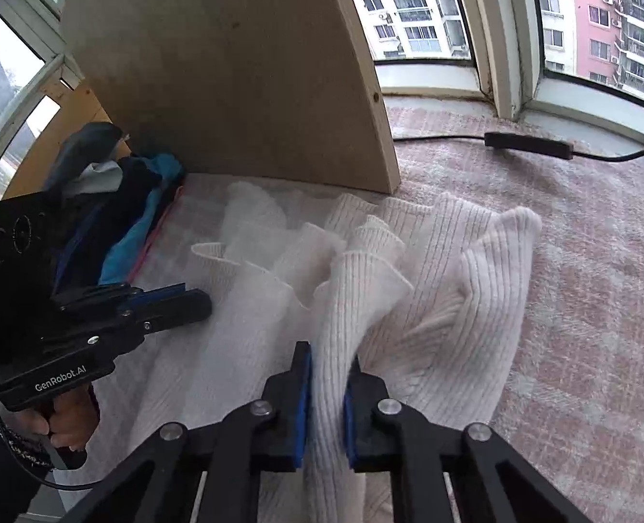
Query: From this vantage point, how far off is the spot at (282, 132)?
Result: 22.4 cm
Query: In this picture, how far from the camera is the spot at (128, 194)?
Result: 32.1 cm
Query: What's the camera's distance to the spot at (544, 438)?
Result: 9.6 cm
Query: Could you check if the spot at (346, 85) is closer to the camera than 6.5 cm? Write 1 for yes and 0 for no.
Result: 0
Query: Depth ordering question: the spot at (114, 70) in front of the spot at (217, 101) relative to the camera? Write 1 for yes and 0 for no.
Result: 0
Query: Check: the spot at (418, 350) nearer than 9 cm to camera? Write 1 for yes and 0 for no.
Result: 0
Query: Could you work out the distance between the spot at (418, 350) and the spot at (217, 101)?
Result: 25.6 cm
